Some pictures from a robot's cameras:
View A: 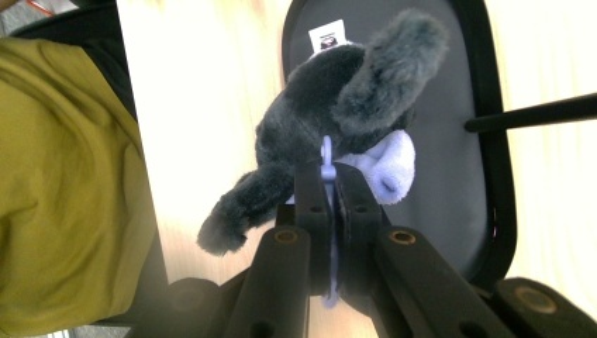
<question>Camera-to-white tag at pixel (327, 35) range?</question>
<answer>10.1 inches.</answer>
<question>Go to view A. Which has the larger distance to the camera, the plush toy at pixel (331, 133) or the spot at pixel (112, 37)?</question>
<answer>The spot at pixel (112, 37).</answer>
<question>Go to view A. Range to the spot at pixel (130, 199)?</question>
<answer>13.7 inches.</answer>
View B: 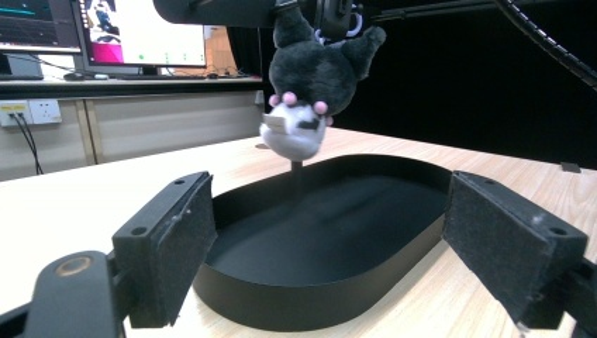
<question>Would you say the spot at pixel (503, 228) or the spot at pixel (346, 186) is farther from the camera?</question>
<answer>The spot at pixel (346, 186).</answer>
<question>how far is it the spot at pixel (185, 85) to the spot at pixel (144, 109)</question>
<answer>8.4 inches.</answer>
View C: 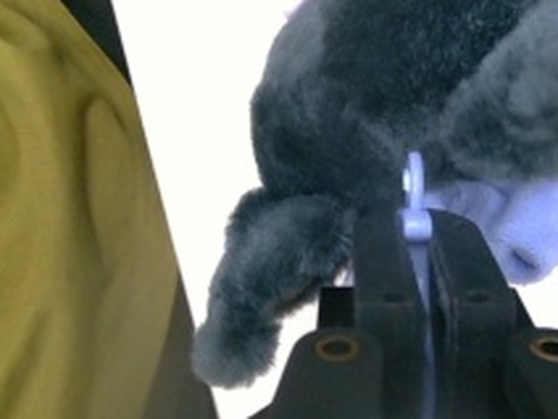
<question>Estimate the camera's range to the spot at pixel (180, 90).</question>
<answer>8.2 inches.</answer>
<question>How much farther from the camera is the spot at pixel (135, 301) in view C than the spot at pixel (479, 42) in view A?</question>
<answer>1.8 inches.</answer>
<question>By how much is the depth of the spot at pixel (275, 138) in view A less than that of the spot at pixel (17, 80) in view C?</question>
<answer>5.6 inches.</answer>
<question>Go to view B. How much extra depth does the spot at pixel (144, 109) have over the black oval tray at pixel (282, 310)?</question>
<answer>46.3 inches.</answer>
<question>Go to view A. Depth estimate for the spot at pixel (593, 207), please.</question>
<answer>9.8 inches.</answer>
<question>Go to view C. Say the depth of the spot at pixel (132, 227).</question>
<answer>11.0 inches.</answer>
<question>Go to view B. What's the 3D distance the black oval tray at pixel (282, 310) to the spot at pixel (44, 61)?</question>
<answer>70.8 inches.</answer>
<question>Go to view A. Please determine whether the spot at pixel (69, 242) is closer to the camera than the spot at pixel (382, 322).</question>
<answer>No.</answer>
